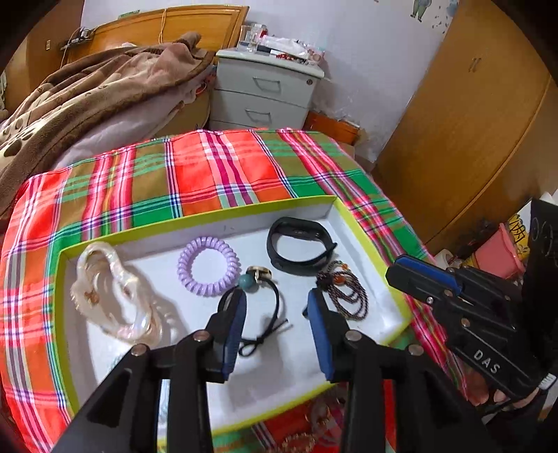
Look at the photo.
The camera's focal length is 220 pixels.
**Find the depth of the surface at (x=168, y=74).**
about 18.1 inches

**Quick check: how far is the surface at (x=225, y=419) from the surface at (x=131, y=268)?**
about 5.5 inches

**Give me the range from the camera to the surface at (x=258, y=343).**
about 5.7 inches

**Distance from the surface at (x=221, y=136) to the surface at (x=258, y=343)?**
about 11.0 inches

